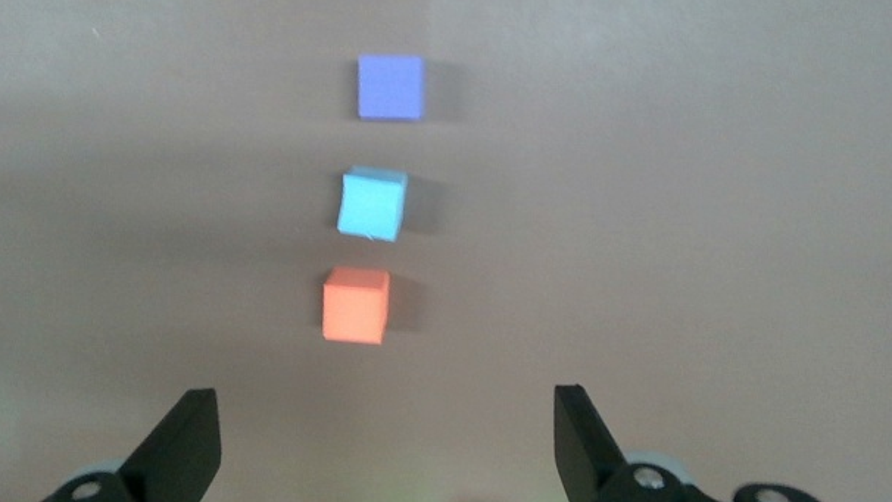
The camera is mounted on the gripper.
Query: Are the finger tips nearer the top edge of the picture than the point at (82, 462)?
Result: Yes.
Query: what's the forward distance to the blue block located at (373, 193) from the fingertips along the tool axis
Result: It's 42.9 centimetres.
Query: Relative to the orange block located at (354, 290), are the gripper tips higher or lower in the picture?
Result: The gripper tips are lower in the picture.
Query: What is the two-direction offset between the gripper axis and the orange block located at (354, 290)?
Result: You'd move 6.0 centimetres to the left and 9.8 centimetres down.
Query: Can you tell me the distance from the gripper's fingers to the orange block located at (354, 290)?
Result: Approximately 44.8 centimetres.
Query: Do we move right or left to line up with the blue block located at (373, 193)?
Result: Left, that's it.
